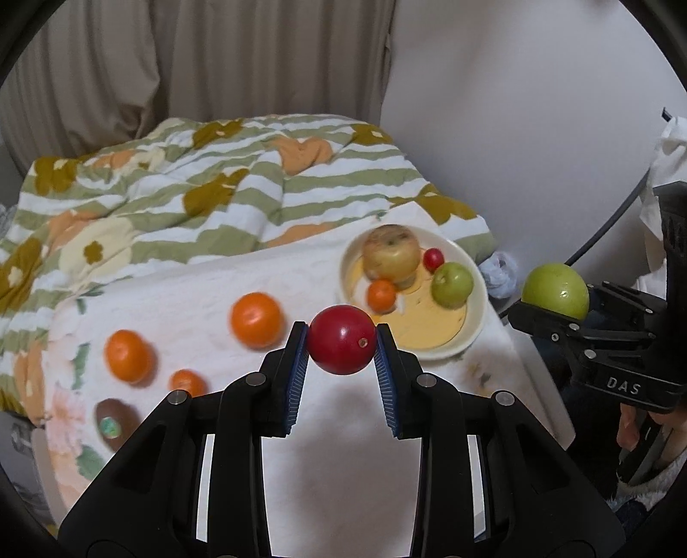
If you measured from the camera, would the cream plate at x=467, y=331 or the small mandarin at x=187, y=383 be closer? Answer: the small mandarin
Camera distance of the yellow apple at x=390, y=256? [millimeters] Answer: 290 millimeters
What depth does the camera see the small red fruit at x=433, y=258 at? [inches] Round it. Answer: 14 inches
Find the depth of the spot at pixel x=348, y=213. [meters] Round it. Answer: 0.64 meters
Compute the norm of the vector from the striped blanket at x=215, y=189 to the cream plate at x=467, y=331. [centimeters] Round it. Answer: 67 centimeters
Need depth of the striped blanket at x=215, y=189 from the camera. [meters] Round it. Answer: 0.64 meters
